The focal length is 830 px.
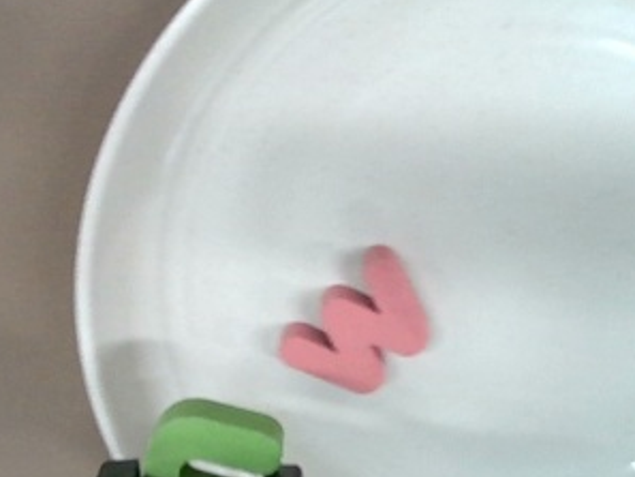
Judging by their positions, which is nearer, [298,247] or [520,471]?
[298,247]

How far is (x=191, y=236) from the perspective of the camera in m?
0.186

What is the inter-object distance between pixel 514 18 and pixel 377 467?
4.48 inches

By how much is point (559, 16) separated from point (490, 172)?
0.036 m

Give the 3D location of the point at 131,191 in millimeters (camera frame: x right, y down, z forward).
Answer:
(-39, -10, 172)

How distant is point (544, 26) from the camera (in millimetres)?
175

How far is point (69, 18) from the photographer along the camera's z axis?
0.585ft

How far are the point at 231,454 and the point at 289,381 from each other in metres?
0.057

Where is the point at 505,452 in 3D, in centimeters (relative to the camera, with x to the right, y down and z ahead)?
(4.7, 5.3, 21.2)

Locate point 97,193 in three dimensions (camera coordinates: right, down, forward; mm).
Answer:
(-45, -9, 165)

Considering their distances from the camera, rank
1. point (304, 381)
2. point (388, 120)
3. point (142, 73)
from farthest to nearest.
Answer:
point (304, 381) > point (388, 120) > point (142, 73)

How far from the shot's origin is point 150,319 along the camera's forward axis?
18.8 centimetres

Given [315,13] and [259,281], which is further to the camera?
[259,281]

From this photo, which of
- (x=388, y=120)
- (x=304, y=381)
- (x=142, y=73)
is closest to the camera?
(x=142, y=73)

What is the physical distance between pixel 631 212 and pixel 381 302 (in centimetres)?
5.9

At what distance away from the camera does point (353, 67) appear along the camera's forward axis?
17.7cm

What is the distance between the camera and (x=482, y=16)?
0.174m

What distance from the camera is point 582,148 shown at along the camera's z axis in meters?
0.185

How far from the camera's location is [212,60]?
166 millimetres

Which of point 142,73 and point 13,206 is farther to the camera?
point 13,206

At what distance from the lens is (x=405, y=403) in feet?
0.678

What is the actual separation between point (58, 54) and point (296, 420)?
104 mm

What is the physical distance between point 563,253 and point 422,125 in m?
0.045
